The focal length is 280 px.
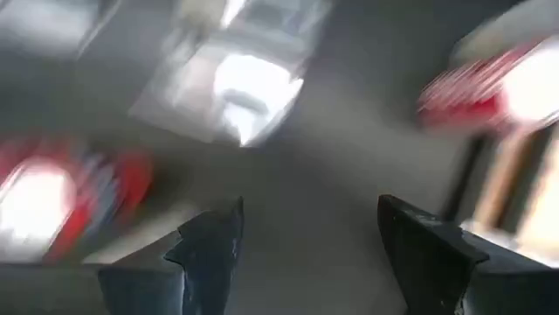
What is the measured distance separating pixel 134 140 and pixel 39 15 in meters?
0.170

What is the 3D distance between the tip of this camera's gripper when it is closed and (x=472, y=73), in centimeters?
21.3

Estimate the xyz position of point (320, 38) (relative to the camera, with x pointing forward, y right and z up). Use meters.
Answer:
(0.318, 0.042, 0.137)

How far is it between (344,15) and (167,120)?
234mm

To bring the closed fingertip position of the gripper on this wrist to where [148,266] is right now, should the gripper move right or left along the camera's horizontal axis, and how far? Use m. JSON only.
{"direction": "left", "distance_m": 0.038}

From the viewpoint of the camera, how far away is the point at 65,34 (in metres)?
0.314

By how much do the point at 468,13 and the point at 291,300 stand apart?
0.393m

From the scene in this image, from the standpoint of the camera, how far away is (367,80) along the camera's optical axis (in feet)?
1.059

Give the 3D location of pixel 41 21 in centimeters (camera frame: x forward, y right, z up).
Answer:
(31.3, -27.0, 15.5)

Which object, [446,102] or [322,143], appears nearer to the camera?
[446,102]

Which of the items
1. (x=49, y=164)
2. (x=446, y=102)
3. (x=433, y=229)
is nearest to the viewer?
(x=433, y=229)

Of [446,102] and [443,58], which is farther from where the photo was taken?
[443,58]

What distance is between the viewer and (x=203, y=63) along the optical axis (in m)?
0.319

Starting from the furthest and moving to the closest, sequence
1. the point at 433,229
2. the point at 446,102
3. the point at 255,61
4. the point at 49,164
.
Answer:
the point at 255,61 → the point at 446,102 → the point at 49,164 → the point at 433,229

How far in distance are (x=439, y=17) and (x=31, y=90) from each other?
47.2 cm

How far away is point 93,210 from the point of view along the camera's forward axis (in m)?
0.259

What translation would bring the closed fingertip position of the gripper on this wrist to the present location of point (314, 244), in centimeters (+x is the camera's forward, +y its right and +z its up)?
(23.0, 2.6, -8.2)

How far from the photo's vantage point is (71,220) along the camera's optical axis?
237 mm

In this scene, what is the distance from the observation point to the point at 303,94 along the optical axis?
0.323 m

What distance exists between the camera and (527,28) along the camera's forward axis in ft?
0.727

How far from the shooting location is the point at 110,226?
1.100 ft

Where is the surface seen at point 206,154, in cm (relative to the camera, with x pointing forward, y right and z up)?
(32.9, -8.9, 0.7)

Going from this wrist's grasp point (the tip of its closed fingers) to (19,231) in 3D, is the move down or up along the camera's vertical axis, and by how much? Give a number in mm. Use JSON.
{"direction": "down", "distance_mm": 34}

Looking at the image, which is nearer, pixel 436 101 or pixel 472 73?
pixel 472 73

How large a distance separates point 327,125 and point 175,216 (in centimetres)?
20.7

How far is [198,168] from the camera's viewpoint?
33.0cm

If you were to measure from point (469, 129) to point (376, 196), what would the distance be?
134 millimetres
